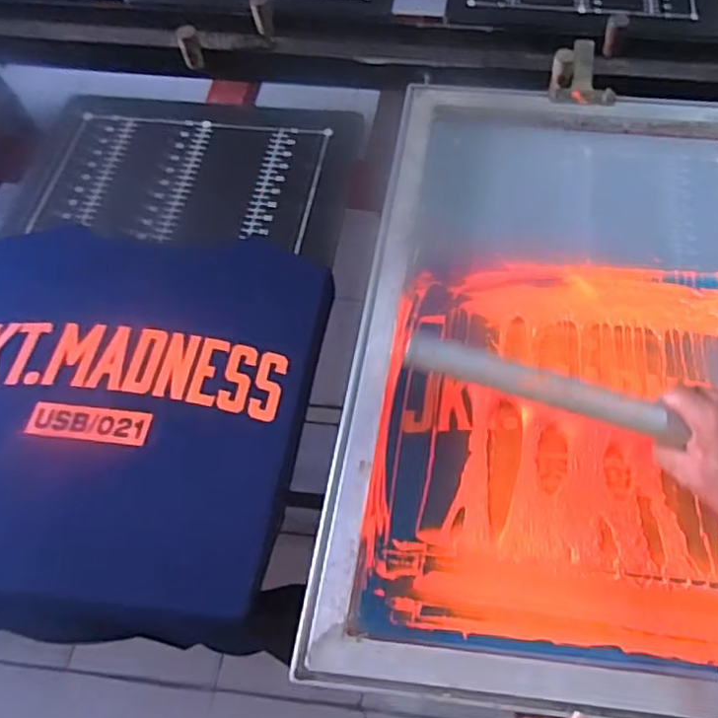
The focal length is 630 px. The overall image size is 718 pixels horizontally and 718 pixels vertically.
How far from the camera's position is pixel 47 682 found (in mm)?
1408

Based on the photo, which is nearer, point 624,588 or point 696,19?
point 624,588

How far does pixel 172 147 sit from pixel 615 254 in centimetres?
54.6

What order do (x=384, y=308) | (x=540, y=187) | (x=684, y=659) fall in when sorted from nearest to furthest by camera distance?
(x=684, y=659) → (x=384, y=308) → (x=540, y=187)

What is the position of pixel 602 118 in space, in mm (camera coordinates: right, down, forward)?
(299, -295, 733)

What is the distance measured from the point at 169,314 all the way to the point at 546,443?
0.412m

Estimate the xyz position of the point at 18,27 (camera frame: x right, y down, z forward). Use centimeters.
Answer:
(-47.6, -47.2, 93.6)

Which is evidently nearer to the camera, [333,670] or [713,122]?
[333,670]

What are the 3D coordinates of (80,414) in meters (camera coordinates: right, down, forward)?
(-0.266, 0.052, 0.658)

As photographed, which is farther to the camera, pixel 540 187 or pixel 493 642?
pixel 540 187

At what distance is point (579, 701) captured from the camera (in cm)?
45.1

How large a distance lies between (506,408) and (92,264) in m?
0.488

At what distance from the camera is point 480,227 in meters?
0.706

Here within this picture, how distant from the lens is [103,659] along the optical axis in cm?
130.1

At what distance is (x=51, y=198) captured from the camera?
785mm

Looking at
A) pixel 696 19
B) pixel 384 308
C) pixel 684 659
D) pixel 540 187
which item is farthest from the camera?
pixel 696 19

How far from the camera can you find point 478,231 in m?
0.704

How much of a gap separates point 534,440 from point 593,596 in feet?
0.453

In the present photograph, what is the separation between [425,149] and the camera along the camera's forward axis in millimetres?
735

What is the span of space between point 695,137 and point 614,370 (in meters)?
0.341

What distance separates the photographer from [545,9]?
0.842 metres

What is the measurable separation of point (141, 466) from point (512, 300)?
15.61 inches

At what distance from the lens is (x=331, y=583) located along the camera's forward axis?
0.520 meters
